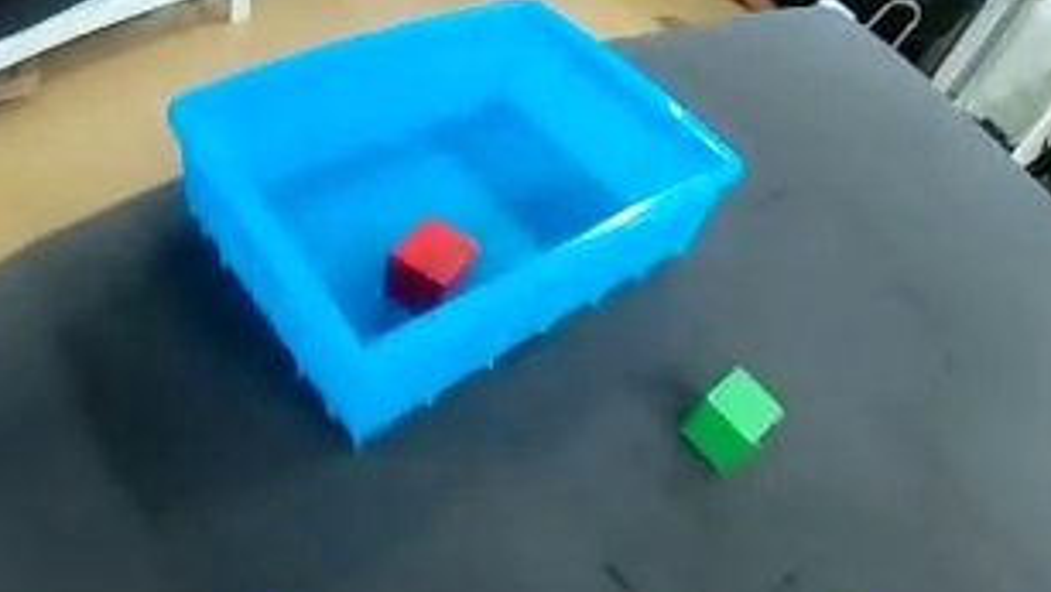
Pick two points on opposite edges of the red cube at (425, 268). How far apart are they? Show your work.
True size ≈ 4.1 cm
Edge pixels: (403, 302), (454, 226)
Size in the image = sqrt((454 - 403)^2 + (302 - 226)^2) = 92 px
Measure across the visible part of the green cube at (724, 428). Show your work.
True size ≈ 4.2 cm
Edge pixels: (699, 454), (764, 389)
Size in the image = sqrt((764 - 699)^2 + (454 - 389)^2) = 92 px
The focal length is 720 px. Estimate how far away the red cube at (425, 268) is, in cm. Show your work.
Depth = focal length * true size / size in the image = 720 * 4.1 / 92 = 32.1 cm
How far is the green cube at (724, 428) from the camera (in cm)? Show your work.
Depth = focal length * true size / size in the image = 720 * 4.2 / 92 = 32.9 cm
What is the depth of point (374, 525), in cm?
26.9
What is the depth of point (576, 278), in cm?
30.9
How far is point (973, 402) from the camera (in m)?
0.414
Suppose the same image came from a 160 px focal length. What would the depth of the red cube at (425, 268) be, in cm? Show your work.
Depth = focal length * true size / size in the image = 160 * 4.1 / 92 = 7.1 cm
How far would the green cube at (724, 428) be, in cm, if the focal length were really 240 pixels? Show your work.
Depth = focal length * true size / size in the image = 240 * 4.2 / 92 = 11.0 cm
